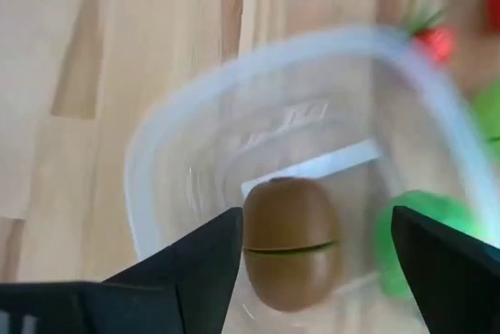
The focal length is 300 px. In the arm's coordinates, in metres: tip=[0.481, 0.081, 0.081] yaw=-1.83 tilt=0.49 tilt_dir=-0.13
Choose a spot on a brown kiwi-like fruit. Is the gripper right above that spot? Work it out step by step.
Brown kiwi-like fruit: pixel (289, 243)
Spot straight below the gripper: (319, 217)
Error right in the picture ≈ -0.013 m
Error up in the picture ≈ -0.012 m
Picture right, in the arm's axes = (cos(yaw), sin(yaw)) = (cos(-1.83), sin(-1.83)) = (-0.256, -0.967)
Picture up, in the arm's axes = (-sin(yaw), cos(yaw)) = (0.967, -0.256)
Move = error right × picture right + error up × picture up = -0.013 × (-0.256, -0.967) + (-0.012) × (0.967, -0.256) = (-0.008, 0.016) m
Goal = tip + move = (0.481, 0.081) + (-0.008, 0.016) = (0.473, 0.097) m
Length of the move = √((-0.008)² + 0.016²) = 0.018 m
Lined up (within 0.02 m)? 0.018 < 0.02, so yes
